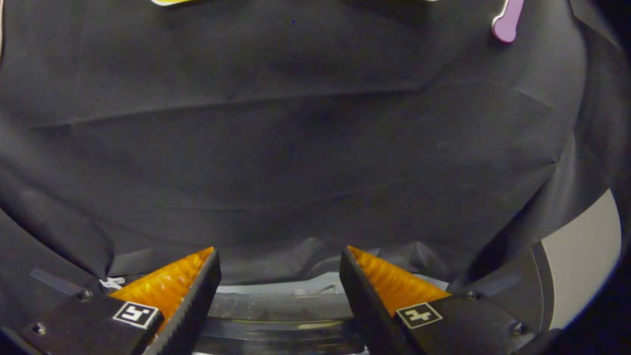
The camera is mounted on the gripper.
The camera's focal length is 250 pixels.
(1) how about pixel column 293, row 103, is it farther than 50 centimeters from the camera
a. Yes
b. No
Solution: b.
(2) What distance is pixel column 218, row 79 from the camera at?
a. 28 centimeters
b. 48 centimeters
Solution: a.
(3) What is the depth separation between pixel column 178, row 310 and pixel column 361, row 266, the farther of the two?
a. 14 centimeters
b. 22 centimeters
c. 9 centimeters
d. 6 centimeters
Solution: d.
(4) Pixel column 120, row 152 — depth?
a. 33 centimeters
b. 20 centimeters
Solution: a.
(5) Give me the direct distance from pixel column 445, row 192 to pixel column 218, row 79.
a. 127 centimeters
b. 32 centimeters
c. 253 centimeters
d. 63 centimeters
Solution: d.
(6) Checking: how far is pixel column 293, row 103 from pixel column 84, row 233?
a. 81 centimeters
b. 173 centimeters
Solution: a.
